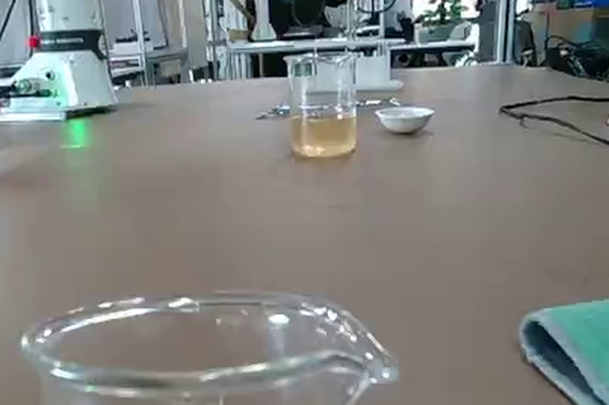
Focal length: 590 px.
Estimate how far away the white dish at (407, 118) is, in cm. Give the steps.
True size ≈ 5.6 cm
Opposite edges: (380, 120), (428, 120)
Size in the image = 428 − 380 = 48 px
Distance from the camera = focal length × true size / size in the image = 590 × 5.6 / 48 = 68.8 cm
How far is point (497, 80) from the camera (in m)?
1.217
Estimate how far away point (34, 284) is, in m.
0.331
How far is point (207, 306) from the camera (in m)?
0.254
